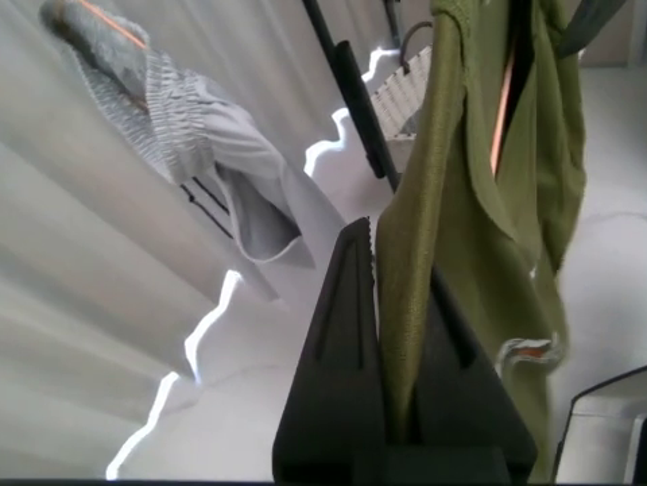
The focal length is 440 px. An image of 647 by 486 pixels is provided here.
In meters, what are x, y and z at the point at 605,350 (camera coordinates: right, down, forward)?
(0.657, 0.250, 0.989)

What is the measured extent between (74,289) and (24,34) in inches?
22.74

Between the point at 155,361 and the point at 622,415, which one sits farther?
the point at 155,361

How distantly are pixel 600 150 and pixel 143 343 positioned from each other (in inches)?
58.46

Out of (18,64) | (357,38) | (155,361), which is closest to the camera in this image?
(18,64)

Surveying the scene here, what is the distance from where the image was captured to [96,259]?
1.143 meters

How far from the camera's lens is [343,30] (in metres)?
1.751

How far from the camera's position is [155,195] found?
1.247 meters

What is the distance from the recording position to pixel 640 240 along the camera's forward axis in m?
1.093

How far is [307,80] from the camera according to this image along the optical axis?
1.619 m

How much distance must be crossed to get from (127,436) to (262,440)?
44.0 centimetres

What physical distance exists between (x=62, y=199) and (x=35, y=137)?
14.9 cm

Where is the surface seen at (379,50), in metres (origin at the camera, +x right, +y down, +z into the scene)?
(0.260, -0.881, 2.004)

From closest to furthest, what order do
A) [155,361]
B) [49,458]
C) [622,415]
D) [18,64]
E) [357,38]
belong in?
[622,415] → [18,64] → [49,458] → [155,361] → [357,38]

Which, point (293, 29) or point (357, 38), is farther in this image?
point (357, 38)

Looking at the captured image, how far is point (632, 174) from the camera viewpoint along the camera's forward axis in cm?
120.7

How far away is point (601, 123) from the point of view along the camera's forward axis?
1346 millimetres

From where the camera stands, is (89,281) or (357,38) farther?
(357,38)

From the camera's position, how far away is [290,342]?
4.393ft

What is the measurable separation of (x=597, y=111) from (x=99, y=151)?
1479 mm

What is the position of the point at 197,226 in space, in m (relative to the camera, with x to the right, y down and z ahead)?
(-0.391, -0.052, 1.386)

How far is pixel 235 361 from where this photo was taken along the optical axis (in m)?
1.385

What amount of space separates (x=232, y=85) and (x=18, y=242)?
0.740 metres
